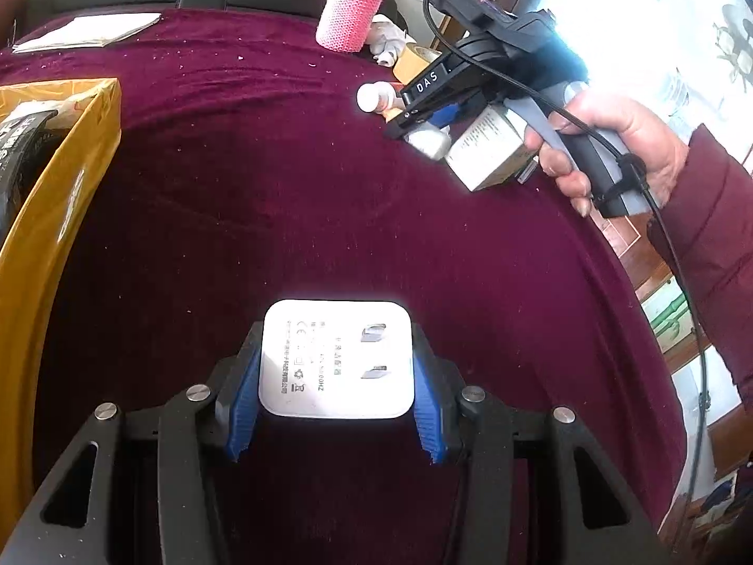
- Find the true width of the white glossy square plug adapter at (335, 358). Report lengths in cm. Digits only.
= 4.8
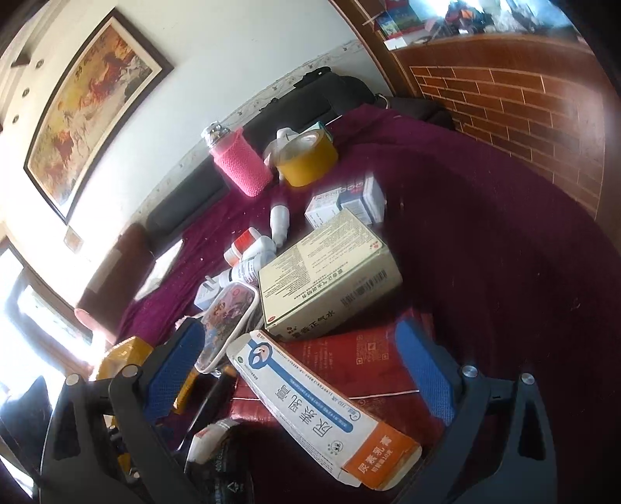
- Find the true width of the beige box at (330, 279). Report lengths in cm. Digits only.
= 10.0
